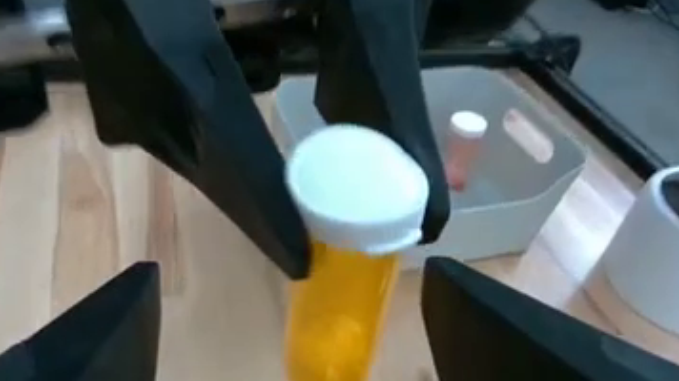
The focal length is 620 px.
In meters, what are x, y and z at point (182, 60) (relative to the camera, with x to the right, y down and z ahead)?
(-0.033, -0.027, 0.126)

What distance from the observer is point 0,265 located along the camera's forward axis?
14.98 inches

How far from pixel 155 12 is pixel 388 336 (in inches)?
11.98

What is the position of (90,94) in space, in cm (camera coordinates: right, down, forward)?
(-6.2, -2.4, 14.7)

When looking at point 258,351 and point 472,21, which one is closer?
point 472,21

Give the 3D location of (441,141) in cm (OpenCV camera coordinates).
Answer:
(8.4, -4.1, 54.5)

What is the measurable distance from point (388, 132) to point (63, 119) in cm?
46.6

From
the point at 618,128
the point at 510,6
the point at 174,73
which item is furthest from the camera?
the point at 618,128

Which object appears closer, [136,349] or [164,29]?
[136,349]

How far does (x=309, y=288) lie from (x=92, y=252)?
322 millimetres

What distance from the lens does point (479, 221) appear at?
0.427 meters

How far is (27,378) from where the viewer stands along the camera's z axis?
0.061 metres

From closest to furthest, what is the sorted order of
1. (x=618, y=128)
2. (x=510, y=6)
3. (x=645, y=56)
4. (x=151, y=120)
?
(x=151, y=120) < (x=510, y=6) < (x=618, y=128) < (x=645, y=56)

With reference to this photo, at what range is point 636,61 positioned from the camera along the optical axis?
2.985 metres

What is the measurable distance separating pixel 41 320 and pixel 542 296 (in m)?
0.328

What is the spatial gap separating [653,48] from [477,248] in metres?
3.084

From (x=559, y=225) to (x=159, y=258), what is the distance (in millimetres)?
308

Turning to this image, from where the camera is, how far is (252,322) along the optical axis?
0.382m

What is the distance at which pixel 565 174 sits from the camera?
45.6 centimetres

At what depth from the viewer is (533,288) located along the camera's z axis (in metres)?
0.449

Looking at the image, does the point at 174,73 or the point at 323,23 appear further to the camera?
the point at 323,23

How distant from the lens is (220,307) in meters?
0.387

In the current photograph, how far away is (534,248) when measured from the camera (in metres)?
0.485
